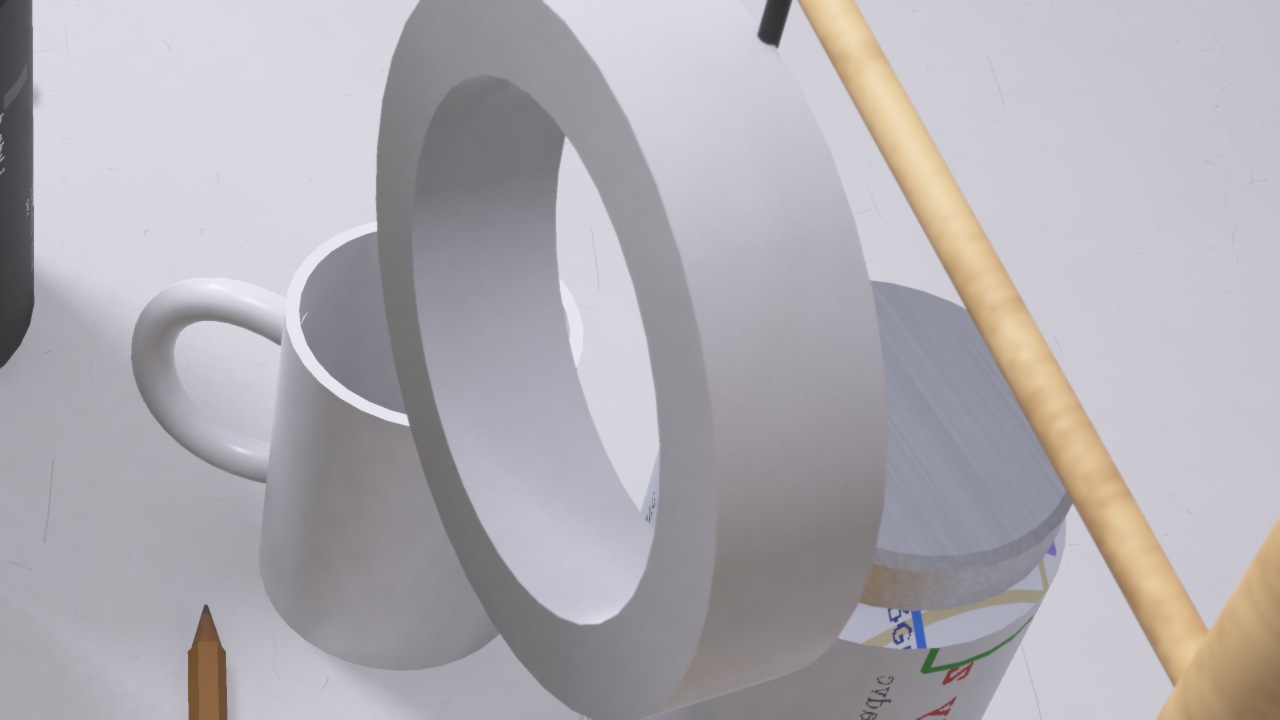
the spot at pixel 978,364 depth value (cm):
41.8
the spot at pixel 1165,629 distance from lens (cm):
22.5
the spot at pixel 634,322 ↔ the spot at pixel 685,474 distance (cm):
35.3
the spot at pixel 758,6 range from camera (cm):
73.2
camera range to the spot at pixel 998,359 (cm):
24.0
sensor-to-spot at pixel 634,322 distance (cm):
61.7
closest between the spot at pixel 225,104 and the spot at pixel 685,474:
spot at pixel 685,474
